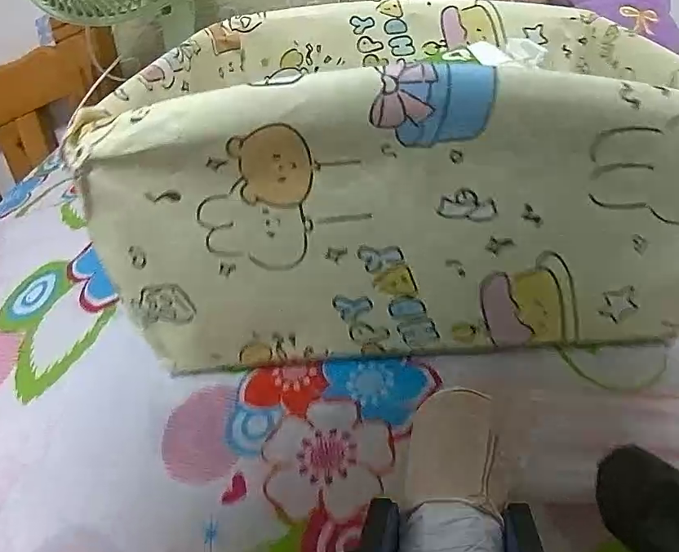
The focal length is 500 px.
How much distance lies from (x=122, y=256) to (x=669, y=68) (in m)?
0.191

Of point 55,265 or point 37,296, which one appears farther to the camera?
point 55,265

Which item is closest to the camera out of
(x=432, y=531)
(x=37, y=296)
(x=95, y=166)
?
(x=432, y=531)

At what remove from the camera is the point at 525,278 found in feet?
0.473

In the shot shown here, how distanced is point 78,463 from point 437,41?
245 millimetres

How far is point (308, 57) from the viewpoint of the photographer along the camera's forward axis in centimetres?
24.4

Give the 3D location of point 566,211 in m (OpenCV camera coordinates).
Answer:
(0.061, -0.020, 0.128)

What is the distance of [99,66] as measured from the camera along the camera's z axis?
22.64 inches

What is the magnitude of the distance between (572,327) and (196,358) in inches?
5.13

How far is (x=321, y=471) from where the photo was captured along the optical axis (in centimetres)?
14.3

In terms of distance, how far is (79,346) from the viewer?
0.688 feet

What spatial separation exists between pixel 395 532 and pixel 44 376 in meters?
0.179

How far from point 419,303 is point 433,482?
0.193ft

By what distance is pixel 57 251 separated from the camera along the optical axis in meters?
0.285

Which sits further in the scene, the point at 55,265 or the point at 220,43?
the point at 55,265

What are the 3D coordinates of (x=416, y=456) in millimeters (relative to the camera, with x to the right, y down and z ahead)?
(19, 46, 120)

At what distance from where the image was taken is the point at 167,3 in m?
0.406

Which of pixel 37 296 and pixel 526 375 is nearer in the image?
pixel 526 375

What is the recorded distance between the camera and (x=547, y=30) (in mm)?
225

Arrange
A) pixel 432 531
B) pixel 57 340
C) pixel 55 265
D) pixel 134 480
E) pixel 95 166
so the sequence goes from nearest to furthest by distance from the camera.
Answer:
pixel 432 531 → pixel 95 166 → pixel 134 480 → pixel 57 340 → pixel 55 265

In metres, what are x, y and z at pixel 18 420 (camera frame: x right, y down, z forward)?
(-0.144, 0.052, 0.181)

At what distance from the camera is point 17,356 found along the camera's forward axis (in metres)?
0.214

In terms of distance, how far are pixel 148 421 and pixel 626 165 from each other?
0.174 m
